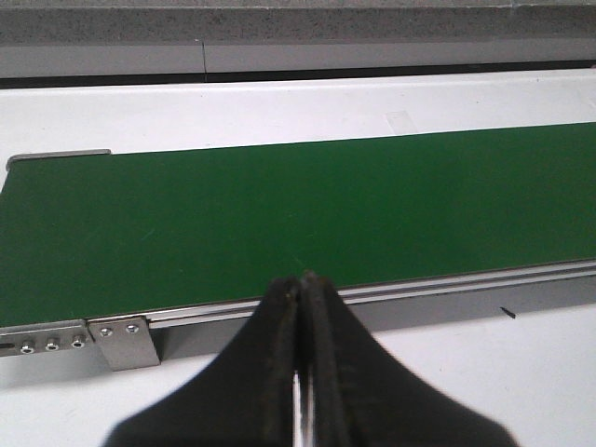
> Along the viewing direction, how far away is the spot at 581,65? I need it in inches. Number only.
25.8
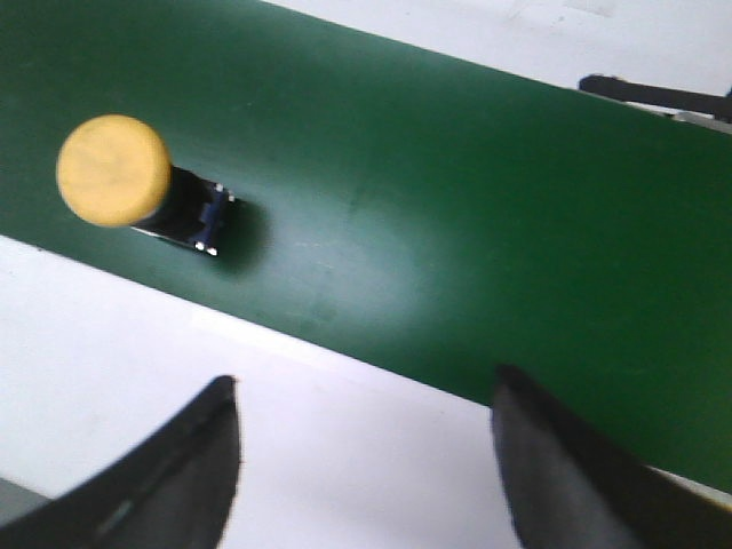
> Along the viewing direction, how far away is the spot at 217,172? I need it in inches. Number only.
10.4
